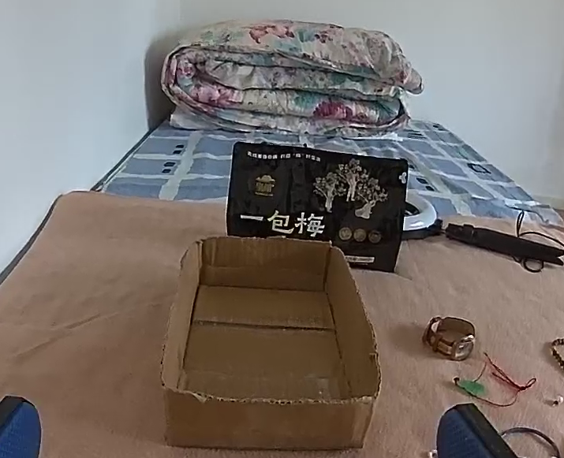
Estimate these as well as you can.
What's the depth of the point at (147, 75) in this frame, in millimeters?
1301 millimeters
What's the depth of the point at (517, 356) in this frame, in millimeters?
498 millimeters
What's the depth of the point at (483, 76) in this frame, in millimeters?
1809 millimeters
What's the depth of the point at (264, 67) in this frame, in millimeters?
1325 millimeters
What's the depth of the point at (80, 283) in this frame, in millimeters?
556 millimeters
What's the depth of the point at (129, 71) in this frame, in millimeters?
1128 millimeters
